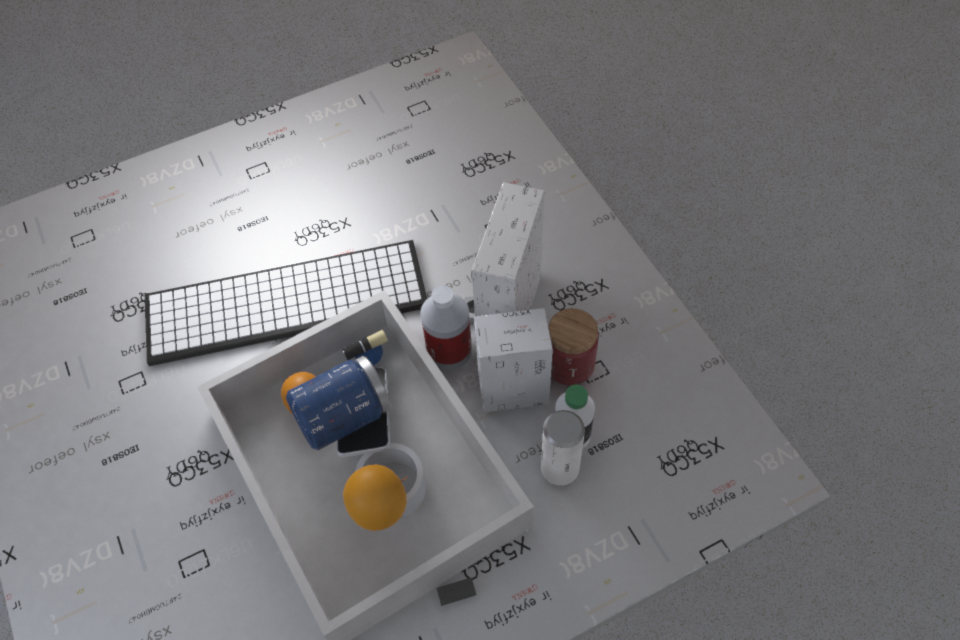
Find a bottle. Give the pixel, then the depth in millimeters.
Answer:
(446,328), 1264 millimeters

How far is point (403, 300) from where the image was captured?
4.605ft

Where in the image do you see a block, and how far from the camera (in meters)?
(456, 591), 1.167 meters

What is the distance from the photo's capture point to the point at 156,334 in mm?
1390

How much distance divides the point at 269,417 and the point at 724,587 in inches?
40.35

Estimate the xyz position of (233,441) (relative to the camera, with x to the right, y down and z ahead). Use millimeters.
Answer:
(-333, 164, 1221)

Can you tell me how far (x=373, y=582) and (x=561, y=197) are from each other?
70.3 centimetres

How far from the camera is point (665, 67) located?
8.609ft

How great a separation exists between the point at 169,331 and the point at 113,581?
14.99 inches

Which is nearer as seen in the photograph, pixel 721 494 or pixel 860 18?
pixel 721 494

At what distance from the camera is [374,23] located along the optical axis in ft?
9.092

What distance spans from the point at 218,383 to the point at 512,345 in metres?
0.422

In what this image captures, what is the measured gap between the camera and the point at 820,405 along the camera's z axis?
2.031m

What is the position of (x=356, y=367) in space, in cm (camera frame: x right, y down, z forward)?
(-16.5, 6.3, 121.0)

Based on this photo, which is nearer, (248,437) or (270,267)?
(248,437)

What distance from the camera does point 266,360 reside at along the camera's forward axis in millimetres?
1291

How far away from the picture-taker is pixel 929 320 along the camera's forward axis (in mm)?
2139

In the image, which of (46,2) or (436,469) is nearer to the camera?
(436,469)

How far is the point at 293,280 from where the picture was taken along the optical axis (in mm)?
1433
